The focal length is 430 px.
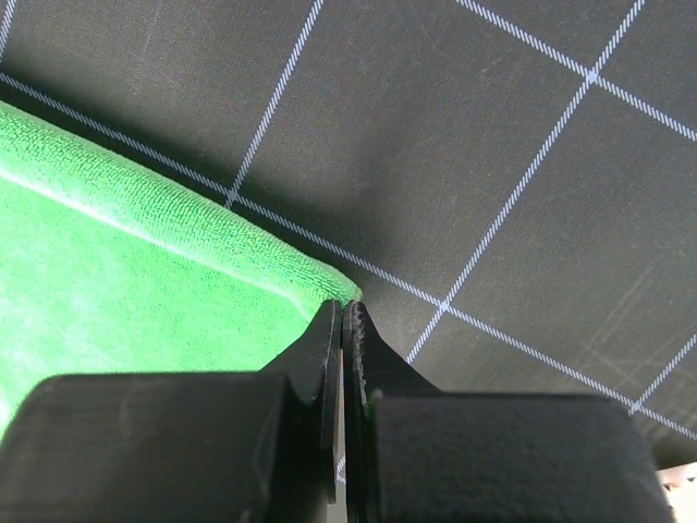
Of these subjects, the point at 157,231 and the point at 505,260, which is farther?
the point at 505,260

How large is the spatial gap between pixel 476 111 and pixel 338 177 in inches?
2.40

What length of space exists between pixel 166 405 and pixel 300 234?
6.10 inches

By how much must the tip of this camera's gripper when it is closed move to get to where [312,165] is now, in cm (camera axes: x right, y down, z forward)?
(-1.3, -5.8, 2.8)

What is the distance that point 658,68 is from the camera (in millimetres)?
160

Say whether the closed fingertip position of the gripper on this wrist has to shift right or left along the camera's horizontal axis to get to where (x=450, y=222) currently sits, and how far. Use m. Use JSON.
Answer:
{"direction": "right", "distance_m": 0.045}

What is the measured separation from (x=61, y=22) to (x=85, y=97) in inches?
1.12

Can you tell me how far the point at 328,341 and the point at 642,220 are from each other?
15.1 centimetres

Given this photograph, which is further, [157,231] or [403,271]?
[403,271]

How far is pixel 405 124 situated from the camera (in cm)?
17.1

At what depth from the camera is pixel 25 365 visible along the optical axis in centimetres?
20.6

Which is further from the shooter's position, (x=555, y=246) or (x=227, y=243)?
(x=555, y=246)

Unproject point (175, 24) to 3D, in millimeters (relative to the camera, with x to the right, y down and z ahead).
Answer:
(-68, -93, 165)

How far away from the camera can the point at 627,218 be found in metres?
0.176

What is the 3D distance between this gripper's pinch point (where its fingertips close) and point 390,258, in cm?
4.6

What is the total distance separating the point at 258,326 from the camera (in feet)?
0.631

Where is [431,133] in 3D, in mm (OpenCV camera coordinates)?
(33, -51, 171)

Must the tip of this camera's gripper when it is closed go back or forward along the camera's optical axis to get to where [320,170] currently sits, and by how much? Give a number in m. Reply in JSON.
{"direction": "forward", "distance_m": 0.028}

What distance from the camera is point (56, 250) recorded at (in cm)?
18.5

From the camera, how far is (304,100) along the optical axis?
0.171m

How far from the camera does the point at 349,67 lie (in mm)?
166

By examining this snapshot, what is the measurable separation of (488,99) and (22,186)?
7.62 inches

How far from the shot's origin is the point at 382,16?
161mm

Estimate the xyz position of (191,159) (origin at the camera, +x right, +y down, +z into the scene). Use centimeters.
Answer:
(-6.7, -4.3, 17.9)

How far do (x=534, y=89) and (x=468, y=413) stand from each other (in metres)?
0.166
